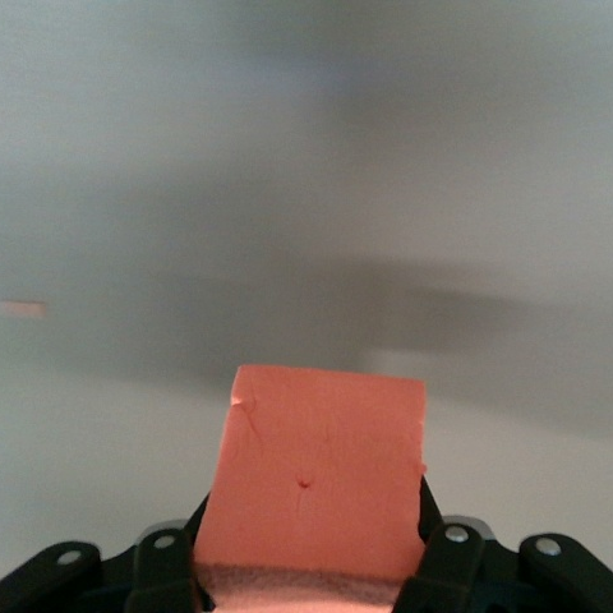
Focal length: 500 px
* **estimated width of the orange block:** 5 centimeters
